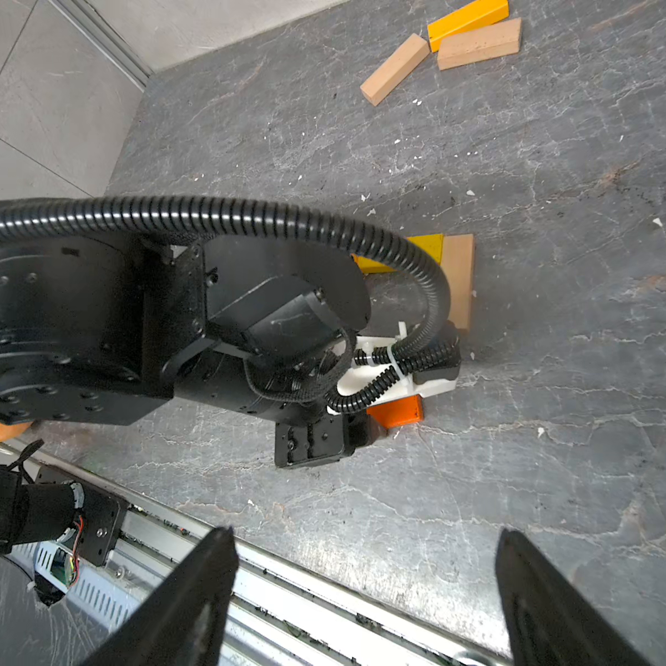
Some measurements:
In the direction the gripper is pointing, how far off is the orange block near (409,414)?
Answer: I'd say 20.2 centimetres.
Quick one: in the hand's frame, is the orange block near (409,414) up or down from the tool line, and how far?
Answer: It's 11.9 centimetres down.
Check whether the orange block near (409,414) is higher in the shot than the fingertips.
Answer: Yes.
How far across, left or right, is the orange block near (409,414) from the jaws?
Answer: Something like 3.2 centimetres right.
